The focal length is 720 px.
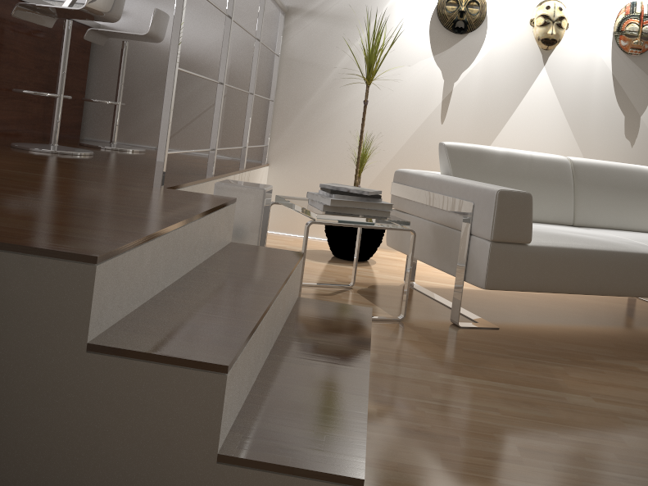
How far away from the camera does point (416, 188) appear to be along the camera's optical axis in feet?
10.9

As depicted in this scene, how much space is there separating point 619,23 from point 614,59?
0.74 feet

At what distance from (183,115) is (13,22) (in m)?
1.34

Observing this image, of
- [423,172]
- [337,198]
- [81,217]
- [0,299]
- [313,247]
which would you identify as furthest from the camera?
[313,247]

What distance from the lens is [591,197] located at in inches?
145

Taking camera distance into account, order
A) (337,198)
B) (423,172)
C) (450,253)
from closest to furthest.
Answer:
(337,198) → (450,253) → (423,172)

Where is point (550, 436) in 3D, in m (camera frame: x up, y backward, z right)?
(-0.49, -1.97, 0.59)

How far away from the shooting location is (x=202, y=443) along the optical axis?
4.18ft

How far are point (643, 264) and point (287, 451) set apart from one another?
7.33 ft

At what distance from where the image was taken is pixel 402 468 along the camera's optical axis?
167cm

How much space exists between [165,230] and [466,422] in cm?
95

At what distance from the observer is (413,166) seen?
4.64 metres

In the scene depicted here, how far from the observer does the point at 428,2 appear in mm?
4475

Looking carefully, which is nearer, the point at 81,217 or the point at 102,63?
the point at 81,217

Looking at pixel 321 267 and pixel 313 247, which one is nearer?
pixel 321 267

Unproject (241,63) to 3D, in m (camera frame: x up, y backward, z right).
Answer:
(1.18, -4.63, -0.55)

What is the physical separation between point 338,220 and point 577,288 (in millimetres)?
1013

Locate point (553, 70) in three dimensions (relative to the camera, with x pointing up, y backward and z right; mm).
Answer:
(1087, -4481, 1457)

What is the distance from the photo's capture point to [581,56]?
4.46 m

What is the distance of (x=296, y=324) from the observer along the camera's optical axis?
2.13 m

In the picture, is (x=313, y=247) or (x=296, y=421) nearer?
(x=296, y=421)

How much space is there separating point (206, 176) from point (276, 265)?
1076 millimetres

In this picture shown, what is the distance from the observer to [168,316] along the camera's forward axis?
1.49 metres
